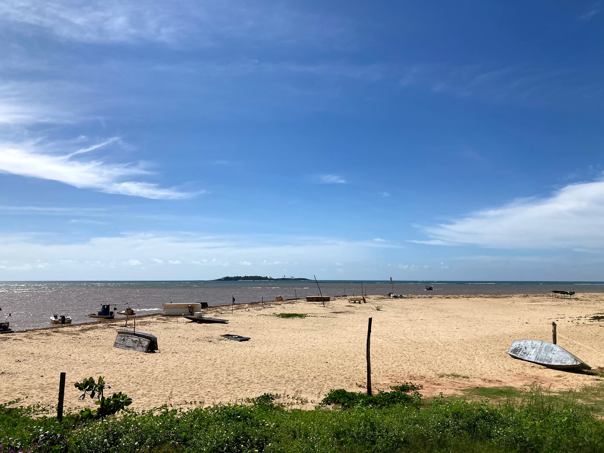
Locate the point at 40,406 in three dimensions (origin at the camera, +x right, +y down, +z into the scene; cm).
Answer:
(-768, 528, 1078)

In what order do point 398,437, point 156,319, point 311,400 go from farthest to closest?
point 156,319
point 311,400
point 398,437

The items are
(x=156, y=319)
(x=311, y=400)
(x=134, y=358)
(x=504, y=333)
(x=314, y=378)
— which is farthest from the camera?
(x=156, y=319)

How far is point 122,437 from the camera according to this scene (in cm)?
680

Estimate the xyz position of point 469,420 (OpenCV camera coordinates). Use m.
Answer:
(3.44, 3.99, 7.55)

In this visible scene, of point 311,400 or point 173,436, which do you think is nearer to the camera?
point 173,436

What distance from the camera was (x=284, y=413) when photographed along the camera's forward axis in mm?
8945

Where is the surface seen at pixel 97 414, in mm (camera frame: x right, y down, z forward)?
(-4426, 4074, 7949)

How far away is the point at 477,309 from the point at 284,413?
4325cm

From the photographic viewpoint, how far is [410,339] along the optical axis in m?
22.9

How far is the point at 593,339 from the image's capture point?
21922 mm

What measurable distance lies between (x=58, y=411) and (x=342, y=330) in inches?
848

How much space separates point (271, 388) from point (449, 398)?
581 cm

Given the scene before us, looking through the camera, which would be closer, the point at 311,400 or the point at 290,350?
the point at 311,400

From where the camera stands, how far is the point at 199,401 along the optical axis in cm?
1130

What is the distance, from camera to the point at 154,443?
6816 millimetres

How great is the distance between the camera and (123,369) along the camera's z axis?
1556cm

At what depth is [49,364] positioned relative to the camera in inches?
648

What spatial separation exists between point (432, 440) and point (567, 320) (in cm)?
3219

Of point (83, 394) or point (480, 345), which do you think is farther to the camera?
point (480, 345)

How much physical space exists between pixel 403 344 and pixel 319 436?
50.3ft

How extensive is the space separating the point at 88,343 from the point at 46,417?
14.0m

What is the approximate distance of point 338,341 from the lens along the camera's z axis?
870 inches
